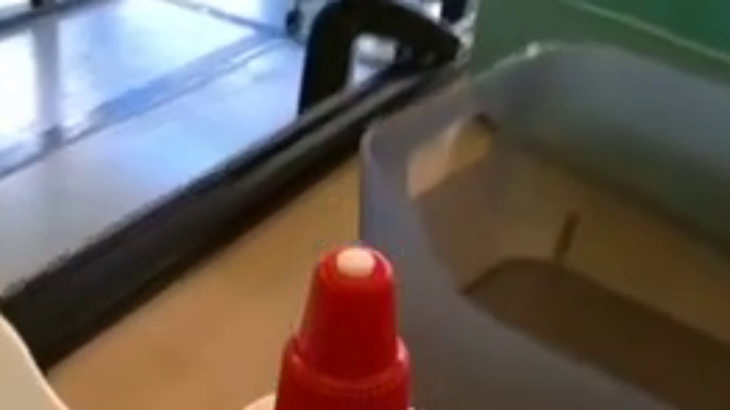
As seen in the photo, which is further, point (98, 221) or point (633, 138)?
point (98, 221)

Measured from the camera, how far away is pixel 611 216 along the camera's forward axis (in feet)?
1.140

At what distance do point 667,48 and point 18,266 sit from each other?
61.11 inches

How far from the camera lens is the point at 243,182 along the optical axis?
34.1cm

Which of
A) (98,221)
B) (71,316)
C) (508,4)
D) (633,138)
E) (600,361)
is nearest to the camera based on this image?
(71,316)

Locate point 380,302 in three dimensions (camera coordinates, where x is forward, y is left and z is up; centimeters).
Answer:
(8.4, -0.1, -0.9)

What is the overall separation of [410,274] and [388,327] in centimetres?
14.5

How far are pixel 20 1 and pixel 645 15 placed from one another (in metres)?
2.729

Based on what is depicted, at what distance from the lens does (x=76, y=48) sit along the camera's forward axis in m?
2.670

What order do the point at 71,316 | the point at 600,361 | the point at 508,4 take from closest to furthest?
the point at 71,316, the point at 600,361, the point at 508,4

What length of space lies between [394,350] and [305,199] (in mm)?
287

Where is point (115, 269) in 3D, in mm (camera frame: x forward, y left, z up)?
(284, 81, -21)

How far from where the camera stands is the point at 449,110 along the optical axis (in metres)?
0.278

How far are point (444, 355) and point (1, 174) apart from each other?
1961mm

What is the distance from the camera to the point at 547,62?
0.322m

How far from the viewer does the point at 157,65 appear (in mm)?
2655

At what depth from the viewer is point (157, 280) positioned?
0.300 metres

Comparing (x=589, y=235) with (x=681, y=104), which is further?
(x=589, y=235)

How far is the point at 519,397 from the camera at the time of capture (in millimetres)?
222

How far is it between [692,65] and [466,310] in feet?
0.610

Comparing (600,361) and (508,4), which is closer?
(600,361)

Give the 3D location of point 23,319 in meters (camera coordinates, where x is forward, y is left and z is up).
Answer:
(0.255, 0.101, -0.033)

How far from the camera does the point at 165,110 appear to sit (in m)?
2.402
